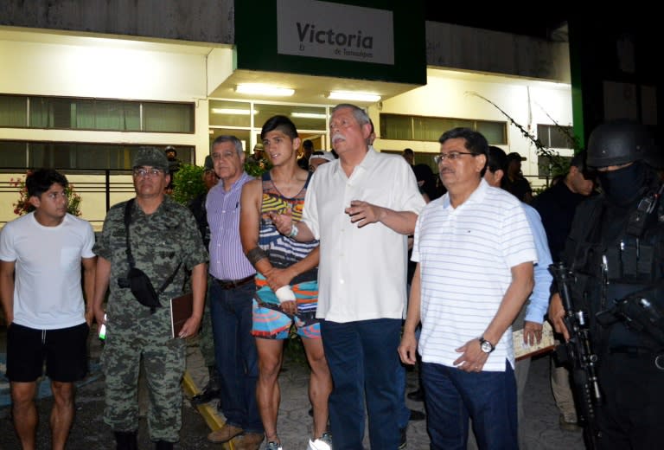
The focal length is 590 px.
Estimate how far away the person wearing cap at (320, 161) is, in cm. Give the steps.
Edge pixels: (309, 168), (333, 154)
True size ~ 25.3 cm
Size in the image = sqrt((333 - 309)**2 + (168 - 154)**2) = 28 px
Depth = focal length * true size / size in the image = 590 * 25.3 / 28 = 533.1 cm
